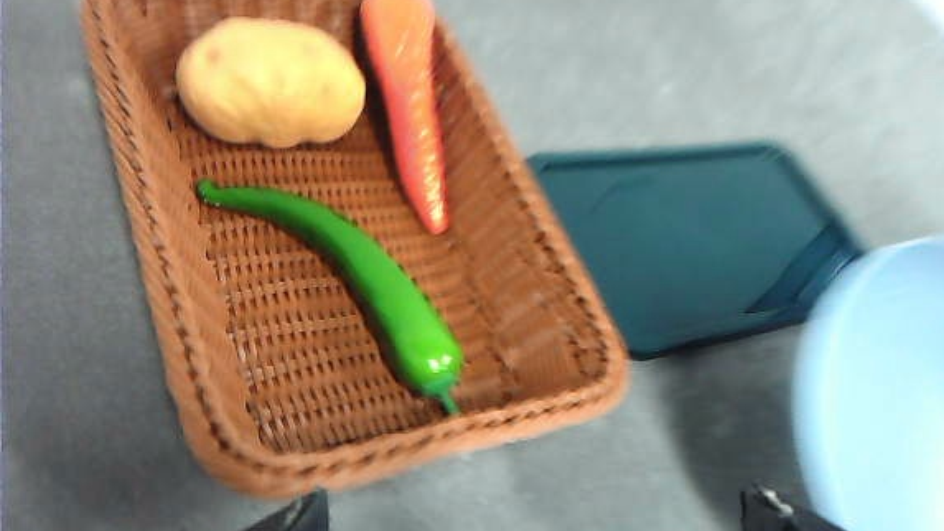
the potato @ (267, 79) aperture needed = 63 millimetres
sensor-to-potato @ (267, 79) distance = 368 millimetres
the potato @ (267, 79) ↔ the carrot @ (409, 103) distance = 75 millimetres
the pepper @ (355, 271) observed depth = 360 millimetres
